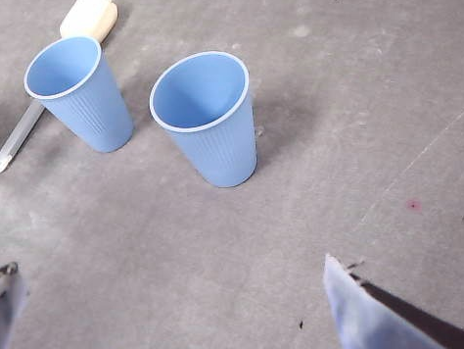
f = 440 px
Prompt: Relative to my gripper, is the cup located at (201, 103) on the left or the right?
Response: right

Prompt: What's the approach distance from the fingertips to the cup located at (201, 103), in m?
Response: 0.293

